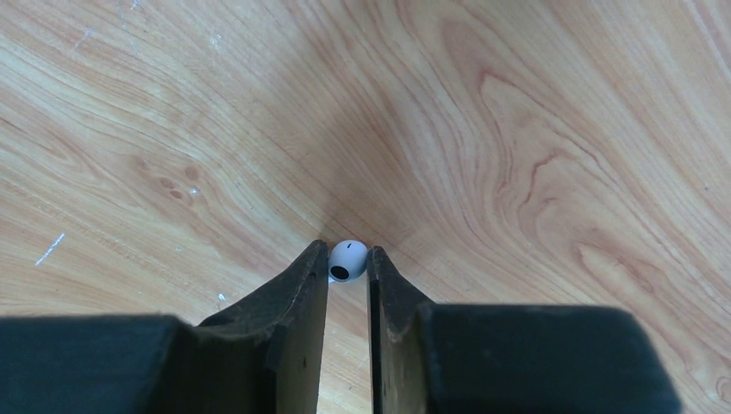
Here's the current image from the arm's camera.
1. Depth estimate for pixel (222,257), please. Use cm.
15.4
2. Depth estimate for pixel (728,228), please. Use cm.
15.1
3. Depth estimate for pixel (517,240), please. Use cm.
15.2
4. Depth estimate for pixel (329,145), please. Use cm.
13.3
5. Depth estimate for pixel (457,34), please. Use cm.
11.7
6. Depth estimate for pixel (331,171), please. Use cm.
13.8
